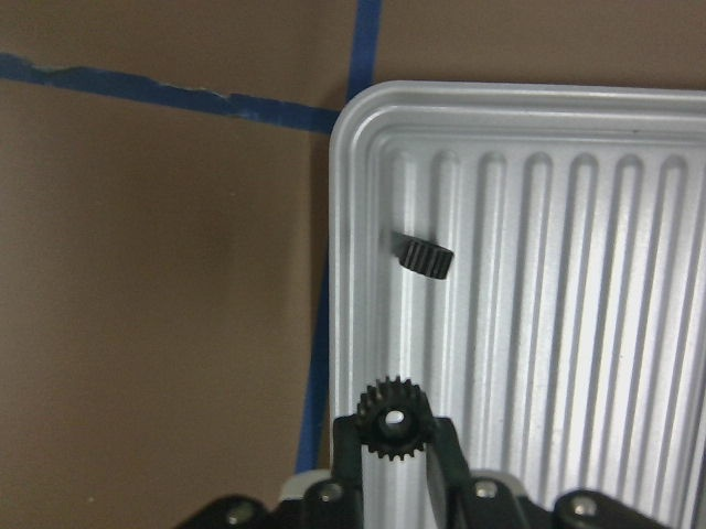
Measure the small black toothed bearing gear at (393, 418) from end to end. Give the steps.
Actual span ≈ 2.2 cm
Opposite edges: (381, 381), (405, 454)
Span in pixels = √((405 − 381)² + (454 − 381)²) = 77 px
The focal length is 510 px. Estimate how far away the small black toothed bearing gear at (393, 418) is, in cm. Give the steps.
Depth = focal length × actual span ÷ span in pixels = 510 × 2.2 ÷ 77 = 14.6 cm
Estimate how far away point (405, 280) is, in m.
0.23
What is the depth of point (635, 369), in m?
0.24
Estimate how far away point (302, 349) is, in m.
0.23
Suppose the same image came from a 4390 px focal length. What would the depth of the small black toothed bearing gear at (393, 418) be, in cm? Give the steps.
Depth = focal length × actual span ÷ span in pixels = 4390 × 2.2 ÷ 77 = 125.4 cm
